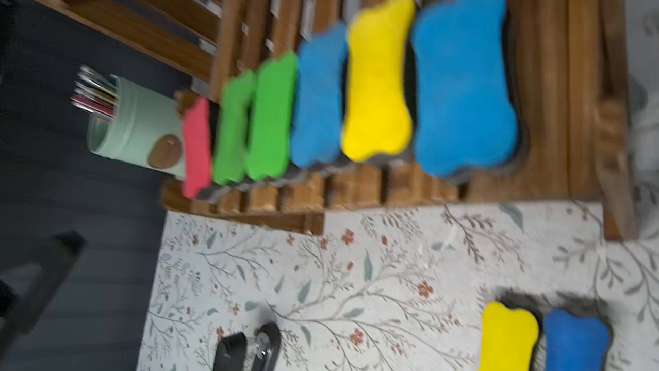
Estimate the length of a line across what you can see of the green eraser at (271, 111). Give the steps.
True size ≈ 7.0 cm
Edge pixels: (265, 177), (276, 59)
Size in the image = √((276 - 265)² + (177 - 59)²) = 119 px
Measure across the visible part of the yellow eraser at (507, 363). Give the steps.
True size ≈ 3.3 cm
Edge pixels: (480, 360), (529, 366)
Size in the image = √((529 - 480)² + (366 - 360)²) = 49 px
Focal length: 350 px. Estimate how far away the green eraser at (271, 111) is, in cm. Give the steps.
Distance = focal length · true size / size in the image = 350 · 7.0 / 119 = 20.6 cm
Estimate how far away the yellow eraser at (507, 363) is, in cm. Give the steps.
Distance = focal length · true size / size in the image = 350 · 3.3 / 49 = 23.6 cm
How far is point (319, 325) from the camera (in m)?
0.381
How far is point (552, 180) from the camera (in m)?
0.126
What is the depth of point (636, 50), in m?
0.246
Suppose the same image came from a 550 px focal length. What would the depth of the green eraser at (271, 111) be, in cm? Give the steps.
Distance = focal length · true size / size in the image = 550 · 7.0 / 119 = 32.4 cm
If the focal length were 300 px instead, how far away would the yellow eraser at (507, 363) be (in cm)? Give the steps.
Distance = focal length · true size / size in the image = 300 · 3.3 / 49 = 20.2 cm
